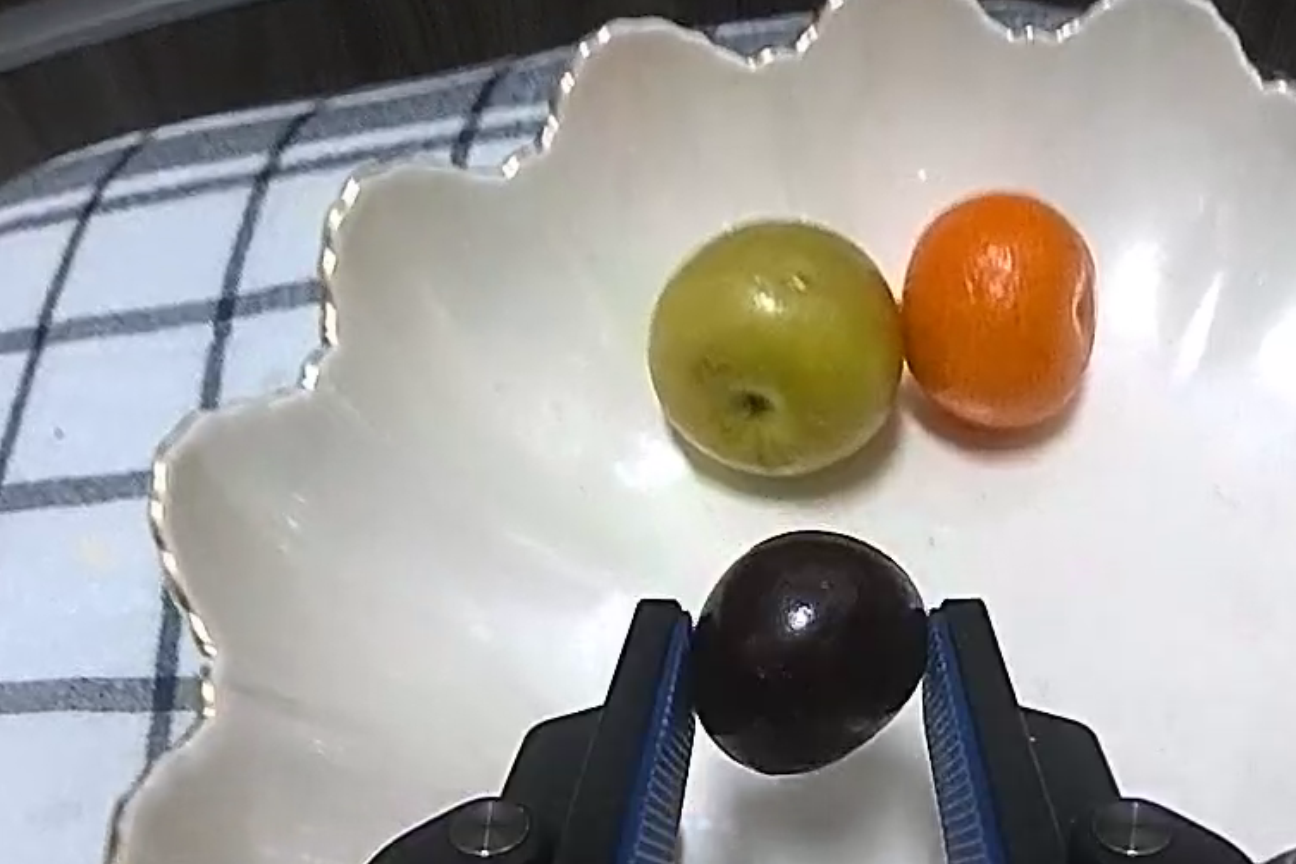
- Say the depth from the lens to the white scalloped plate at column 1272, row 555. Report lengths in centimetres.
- 20 centimetres
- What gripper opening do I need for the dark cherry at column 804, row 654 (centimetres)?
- 3 centimetres
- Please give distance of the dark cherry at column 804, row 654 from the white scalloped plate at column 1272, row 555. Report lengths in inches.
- 5 inches
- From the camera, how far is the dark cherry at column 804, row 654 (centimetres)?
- 11 centimetres
